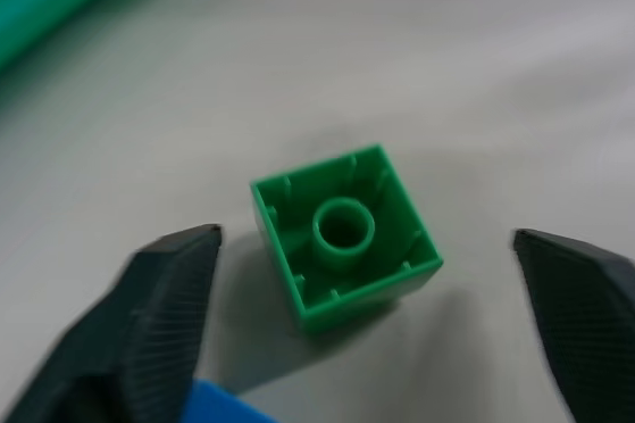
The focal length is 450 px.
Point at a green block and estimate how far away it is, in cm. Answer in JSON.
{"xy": [343, 230], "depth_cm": 11.1}
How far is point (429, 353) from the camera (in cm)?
10.5
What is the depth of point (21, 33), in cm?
12.8
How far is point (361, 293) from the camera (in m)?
0.09
